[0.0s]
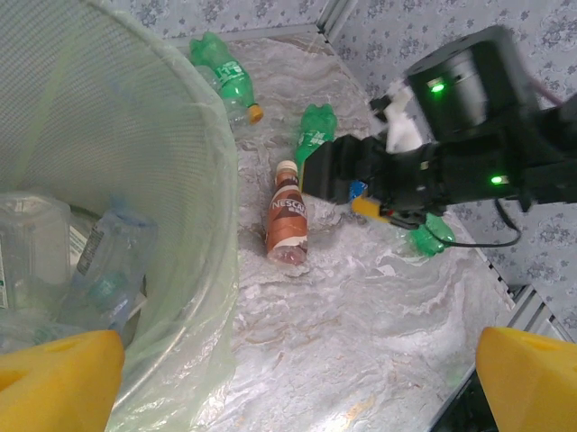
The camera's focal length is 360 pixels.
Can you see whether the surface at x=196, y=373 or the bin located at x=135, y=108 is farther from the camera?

the bin located at x=135, y=108

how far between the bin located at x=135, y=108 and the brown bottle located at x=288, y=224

25.9 cm

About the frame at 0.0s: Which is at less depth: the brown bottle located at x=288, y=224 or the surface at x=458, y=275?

the brown bottle located at x=288, y=224

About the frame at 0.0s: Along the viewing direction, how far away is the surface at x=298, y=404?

43.2 cm

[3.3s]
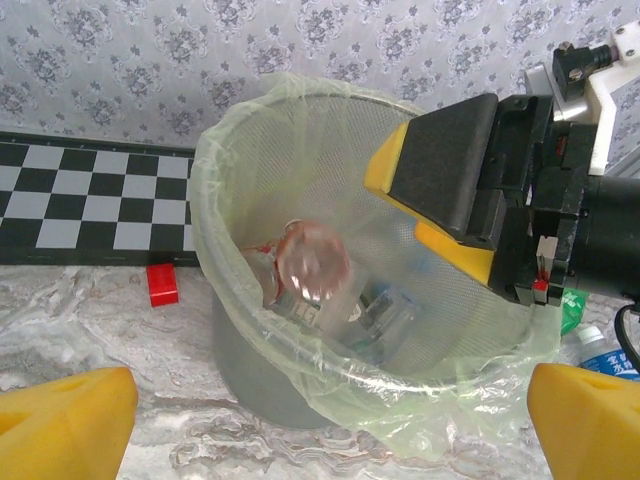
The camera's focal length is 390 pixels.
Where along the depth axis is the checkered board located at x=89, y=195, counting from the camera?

49.4 cm

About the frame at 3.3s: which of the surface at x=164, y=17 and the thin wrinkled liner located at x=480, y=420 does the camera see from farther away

the surface at x=164, y=17

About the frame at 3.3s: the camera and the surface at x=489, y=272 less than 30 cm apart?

yes

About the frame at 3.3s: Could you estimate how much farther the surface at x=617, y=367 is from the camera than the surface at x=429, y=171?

38.7 cm

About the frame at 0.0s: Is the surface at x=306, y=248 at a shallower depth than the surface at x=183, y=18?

yes

